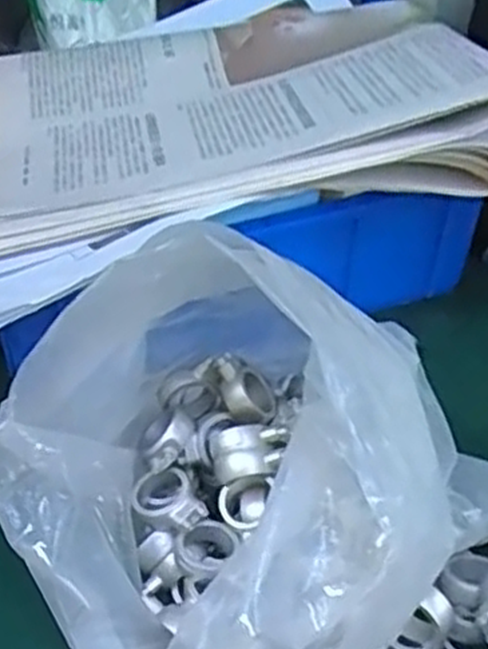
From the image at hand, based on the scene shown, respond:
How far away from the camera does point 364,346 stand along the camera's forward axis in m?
0.275

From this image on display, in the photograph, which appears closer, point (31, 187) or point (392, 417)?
point (392, 417)

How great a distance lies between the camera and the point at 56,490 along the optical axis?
11.64 inches

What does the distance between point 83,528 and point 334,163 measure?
0.212m

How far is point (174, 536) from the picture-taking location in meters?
0.329

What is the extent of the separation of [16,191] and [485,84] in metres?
0.226

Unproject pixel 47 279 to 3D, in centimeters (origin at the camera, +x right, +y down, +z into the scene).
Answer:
(-9.0, -2.0, 37.8)

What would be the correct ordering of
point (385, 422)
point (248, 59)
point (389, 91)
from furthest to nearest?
point (248, 59) → point (389, 91) → point (385, 422)

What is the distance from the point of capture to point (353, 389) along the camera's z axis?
263 mm

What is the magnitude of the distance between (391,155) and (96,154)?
0.148 m

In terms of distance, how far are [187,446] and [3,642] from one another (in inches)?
4.77

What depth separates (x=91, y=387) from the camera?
328 millimetres

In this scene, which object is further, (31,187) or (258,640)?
(31,187)

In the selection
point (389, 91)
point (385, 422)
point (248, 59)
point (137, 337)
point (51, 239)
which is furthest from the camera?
point (248, 59)

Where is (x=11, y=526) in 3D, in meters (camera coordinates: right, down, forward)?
(-0.084, 0.073, 0.289)

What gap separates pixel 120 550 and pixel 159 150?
0.714 ft

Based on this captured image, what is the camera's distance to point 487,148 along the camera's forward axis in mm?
430

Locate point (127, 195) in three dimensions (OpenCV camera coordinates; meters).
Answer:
(-0.057, -0.062, 0.412)

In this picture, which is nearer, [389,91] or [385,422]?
[385,422]

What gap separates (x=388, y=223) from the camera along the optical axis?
46.6 cm

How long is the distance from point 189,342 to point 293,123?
141 millimetres

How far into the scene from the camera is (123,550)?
1.065 feet

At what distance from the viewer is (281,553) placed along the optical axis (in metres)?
0.276
